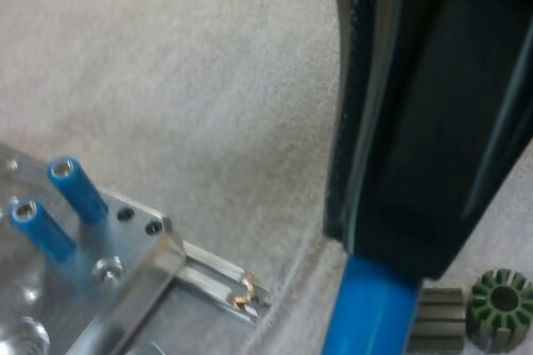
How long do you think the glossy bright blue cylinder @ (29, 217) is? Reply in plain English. The real-world length of the glossy bright blue cylinder @ (29, 217) comes to approximately 46 millimetres.
